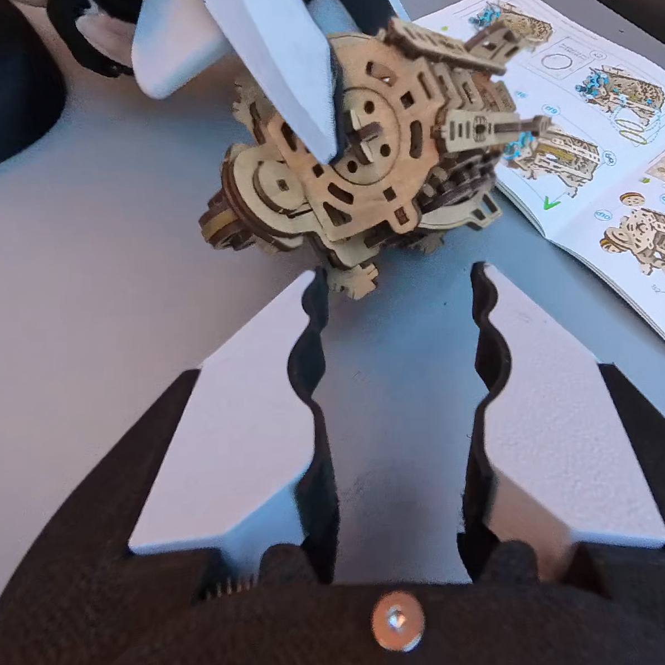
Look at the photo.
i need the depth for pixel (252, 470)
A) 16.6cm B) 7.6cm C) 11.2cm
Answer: B)
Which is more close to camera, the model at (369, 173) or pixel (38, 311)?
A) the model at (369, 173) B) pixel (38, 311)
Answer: A)
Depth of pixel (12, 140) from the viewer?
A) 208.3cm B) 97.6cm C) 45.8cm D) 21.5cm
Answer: D)
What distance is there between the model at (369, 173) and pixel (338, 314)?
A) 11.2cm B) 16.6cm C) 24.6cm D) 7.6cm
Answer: D)
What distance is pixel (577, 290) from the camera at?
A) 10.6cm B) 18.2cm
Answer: B)
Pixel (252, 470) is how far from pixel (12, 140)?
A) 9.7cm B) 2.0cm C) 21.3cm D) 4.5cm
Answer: C)
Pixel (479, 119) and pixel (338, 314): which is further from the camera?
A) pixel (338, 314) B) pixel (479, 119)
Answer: A)
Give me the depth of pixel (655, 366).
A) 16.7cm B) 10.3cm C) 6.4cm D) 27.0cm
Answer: A)
